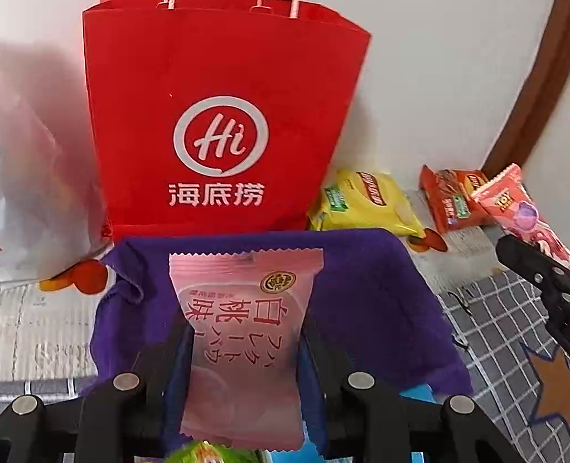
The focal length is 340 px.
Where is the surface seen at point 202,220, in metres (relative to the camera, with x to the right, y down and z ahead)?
(-0.087, -0.012, 0.357)

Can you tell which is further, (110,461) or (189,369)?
(189,369)

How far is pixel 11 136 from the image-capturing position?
207mm

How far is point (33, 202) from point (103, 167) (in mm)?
73

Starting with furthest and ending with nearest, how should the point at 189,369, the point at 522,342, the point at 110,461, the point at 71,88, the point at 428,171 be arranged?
the point at 428,171 → the point at 522,342 → the point at 71,88 → the point at 189,369 → the point at 110,461

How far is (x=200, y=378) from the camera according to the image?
0.336 feet

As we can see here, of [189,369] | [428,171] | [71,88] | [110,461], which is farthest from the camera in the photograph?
[428,171]

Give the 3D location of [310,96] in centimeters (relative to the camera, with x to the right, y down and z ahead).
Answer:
(2.5, -11.6, 28.0)

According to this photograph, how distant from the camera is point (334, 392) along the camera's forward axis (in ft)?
0.240

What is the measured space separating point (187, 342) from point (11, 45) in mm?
354

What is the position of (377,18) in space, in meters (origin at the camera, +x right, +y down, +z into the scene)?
(0.120, -0.256, 0.348)

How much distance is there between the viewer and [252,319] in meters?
0.108

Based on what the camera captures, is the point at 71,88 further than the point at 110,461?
Yes

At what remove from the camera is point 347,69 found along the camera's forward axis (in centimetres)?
26.6

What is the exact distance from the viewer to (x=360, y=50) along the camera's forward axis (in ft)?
0.832

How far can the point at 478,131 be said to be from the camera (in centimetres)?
55.3

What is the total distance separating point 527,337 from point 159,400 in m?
0.526

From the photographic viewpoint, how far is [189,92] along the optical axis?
0.251 m

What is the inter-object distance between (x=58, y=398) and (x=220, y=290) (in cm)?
24.0

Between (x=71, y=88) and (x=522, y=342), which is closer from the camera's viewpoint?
(x=71, y=88)

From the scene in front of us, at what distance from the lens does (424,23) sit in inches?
14.43

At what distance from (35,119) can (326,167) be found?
296mm

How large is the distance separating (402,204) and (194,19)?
390 millimetres
